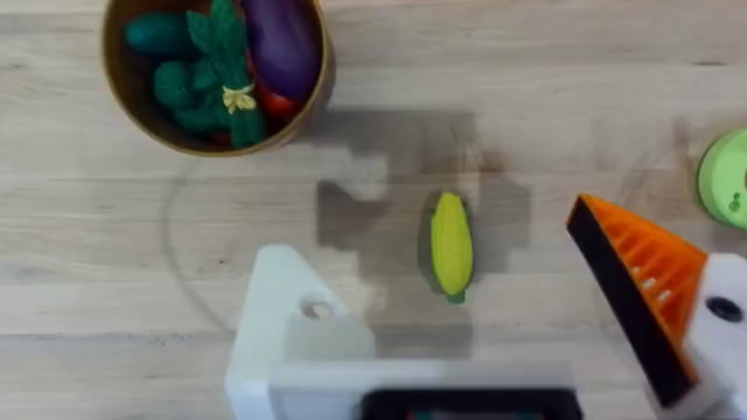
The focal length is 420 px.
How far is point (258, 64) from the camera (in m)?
0.286
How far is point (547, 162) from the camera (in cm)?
37.3
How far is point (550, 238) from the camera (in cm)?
37.4
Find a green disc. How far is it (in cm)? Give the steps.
Pixel: (721, 173)
Edge pixels: (722, 138), (722, 221)
Span in pixels = 221 - 138 = 83 px
Physical span ≈ 7.2 cm
Depth = focal length * physical span / span in pixels = 420 * 7.2 / 83 = 36.4 cm
